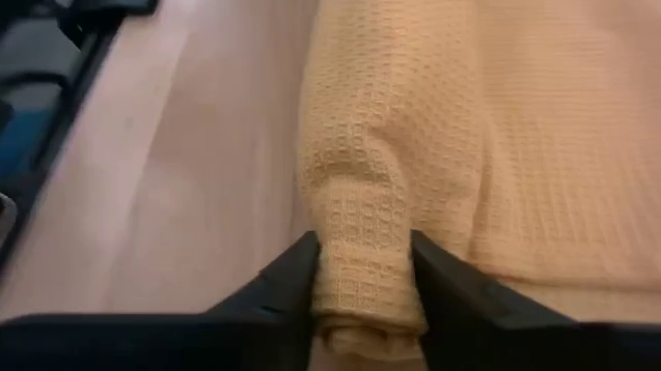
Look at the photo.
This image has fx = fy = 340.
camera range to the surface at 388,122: 105 mm
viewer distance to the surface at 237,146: 111 mm
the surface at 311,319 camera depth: 84 mm
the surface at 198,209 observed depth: 95 mm
